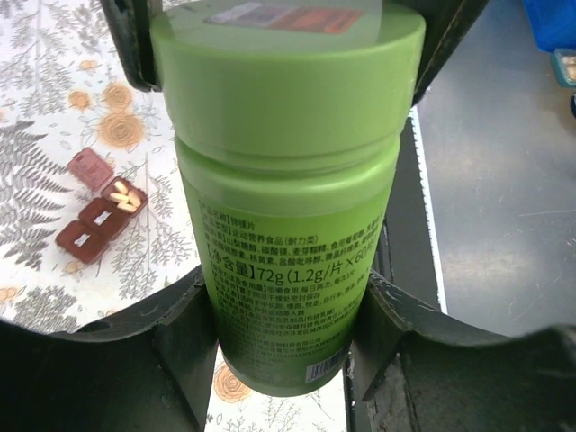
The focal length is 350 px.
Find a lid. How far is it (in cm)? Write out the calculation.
Position in the image: (86, 166)
Opposite edges: (76, 155), (104, 183)
Size in pixels = √((104 − 76)² + (183 − 155)²) = 40 px
Actual size ≈ 3.6 cm
Distance from the camera = focal length × actual size / size in pixels = 350 × 3.6 / 40 = 31.5 cm
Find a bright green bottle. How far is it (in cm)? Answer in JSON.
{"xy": [289, 94], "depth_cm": 5.2}
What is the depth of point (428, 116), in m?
0.486
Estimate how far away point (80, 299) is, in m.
0.331
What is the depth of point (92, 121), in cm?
37.8
